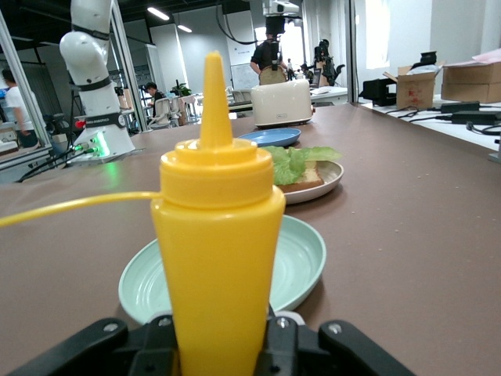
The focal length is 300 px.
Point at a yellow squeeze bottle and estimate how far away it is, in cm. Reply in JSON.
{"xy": [218, 211], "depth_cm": 8.4}
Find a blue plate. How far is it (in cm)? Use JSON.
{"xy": [270, 139], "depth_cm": 89.3}
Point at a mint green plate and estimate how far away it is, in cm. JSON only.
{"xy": [301, 254], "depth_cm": 31.0}
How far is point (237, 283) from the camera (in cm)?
9.2
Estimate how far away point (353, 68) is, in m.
1.551
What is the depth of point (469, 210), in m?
0.366
